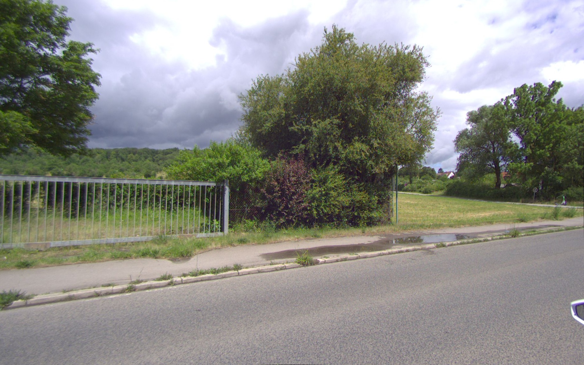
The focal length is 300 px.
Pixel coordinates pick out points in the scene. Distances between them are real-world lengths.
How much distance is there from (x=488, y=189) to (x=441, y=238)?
148 feet

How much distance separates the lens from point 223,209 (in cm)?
957

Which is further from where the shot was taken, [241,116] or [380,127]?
[241,116]

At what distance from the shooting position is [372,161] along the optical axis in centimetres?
1138

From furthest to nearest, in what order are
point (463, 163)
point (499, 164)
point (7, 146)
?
point (463, 163), point (499, 164), point (7, 146)

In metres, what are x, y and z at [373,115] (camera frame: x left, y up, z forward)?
(-3.03, 2.53, 11.46)

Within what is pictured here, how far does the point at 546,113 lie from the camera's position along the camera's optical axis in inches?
1760

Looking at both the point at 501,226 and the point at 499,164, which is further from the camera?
the point at 499,164

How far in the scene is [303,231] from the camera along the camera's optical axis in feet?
31.9

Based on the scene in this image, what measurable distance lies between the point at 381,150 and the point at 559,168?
39.0m

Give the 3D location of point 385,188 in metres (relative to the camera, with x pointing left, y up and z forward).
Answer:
(-3.98, -0.14, 13.08)

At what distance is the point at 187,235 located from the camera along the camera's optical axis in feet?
29.5

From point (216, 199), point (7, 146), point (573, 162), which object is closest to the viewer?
point (216, 199)

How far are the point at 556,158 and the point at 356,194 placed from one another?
1854 inches

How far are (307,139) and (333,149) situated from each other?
1.09 meters

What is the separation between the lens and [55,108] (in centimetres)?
1425

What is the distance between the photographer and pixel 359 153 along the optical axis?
11356 millimetres

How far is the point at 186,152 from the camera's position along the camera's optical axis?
32.8 feet

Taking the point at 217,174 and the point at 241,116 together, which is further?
the point at 241,116

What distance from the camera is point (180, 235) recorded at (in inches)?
349

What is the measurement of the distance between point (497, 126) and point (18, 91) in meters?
52.2

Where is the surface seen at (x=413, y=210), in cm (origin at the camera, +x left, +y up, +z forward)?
(-948, -197, 2371)

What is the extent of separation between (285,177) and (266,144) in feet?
11.8
